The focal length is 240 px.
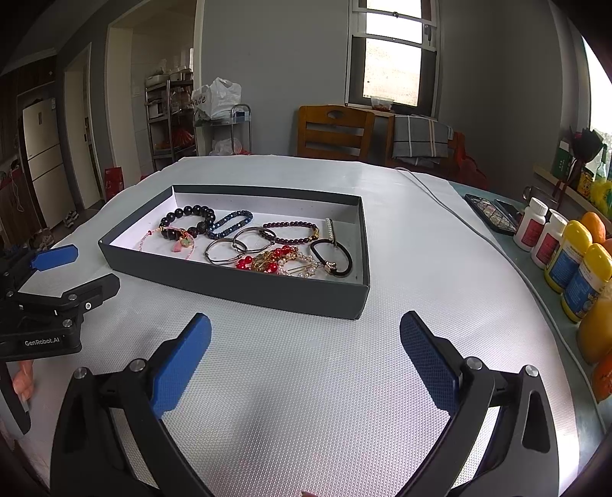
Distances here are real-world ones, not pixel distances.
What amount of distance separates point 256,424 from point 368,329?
11.5 cm

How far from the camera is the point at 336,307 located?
183 mm

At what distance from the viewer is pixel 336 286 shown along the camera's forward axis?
0.169 meters

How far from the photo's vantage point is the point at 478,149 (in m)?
0.934

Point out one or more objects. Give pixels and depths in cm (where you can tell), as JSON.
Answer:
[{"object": "pink cord bracelet", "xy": [168, 238]}, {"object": "blue beaded bracelet", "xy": [232, 224]}, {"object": "grey cable", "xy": [459, 217]}, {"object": "black hair tie", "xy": [331, 256]}, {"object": "dark grey box", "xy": [230, 284], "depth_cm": 18.8}, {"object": "dark flat case", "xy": [493, 212], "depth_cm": 38.1}]

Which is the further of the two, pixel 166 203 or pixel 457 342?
pixel 166 203

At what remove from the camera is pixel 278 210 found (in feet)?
1.074

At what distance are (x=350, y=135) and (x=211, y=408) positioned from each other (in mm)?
1255

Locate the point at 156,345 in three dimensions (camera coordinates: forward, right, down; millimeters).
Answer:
(155, -121, 78)

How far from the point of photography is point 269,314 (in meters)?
0.194

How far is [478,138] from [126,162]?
2896mm

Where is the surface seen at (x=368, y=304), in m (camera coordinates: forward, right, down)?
(0.206, 0.059, 0.049)

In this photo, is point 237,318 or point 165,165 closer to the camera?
point 237,318

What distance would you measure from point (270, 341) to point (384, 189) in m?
0.383

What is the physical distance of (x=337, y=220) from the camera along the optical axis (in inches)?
12.63

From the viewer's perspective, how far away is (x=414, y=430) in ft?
0.359

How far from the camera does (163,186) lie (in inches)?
17.56

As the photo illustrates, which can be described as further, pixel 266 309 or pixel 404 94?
pixel 404 94
